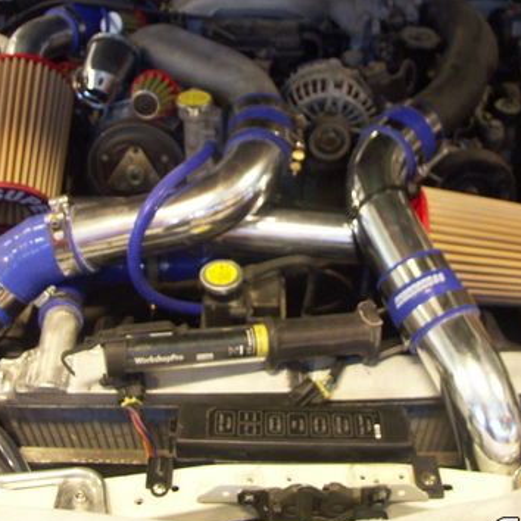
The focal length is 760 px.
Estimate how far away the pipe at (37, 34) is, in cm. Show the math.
Edges: (5, 53), (75, 20)
True span ≈ 11.6 cm
Span in the image = √((75 - 5)² + (53 - 20)²) = 77 px
Distance = focal length × true span / span in the image = 760 × 11.6 / 77 = 114.5 cm
